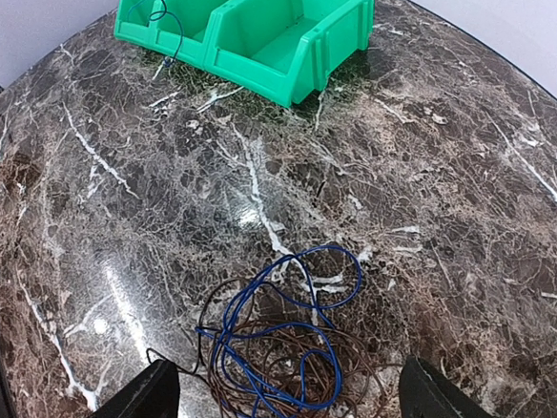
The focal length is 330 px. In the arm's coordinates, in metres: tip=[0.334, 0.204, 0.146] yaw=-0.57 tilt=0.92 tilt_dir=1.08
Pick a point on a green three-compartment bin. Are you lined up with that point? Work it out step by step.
Green three-compartment bin: pixel (274, 38)
Where the gripper would land if lowered vertically: (306, 374)
Gap right in the picture: about -0.031 m
Gap up in the picture: about 0.373 m
Picture right, in the arm's axes = (cos(yaw), sin(yaw)) = (cos(-0.57), sin(-0.57)) = (0.842, -0.540)
Picture up, in the arm's axes = (-sin(yaw), cos(yaw)) = (0.540, 0.842)
Move = gap right * picture right + gap up * picture up = -0.031 * (0.842, -0.540) + 0.373 * (0.540, 0.842) = (0.175, 0.331) m
Goal = tip + move = (0.334, 0.204) + (0.175, 0.331) = (0.509, 0.535) m
Length of the move = sqrt(0.175^2 + 0.331^2) = 0.374 m
Lined up (within 0.02 m)? 0.374 >= 0.02, so no
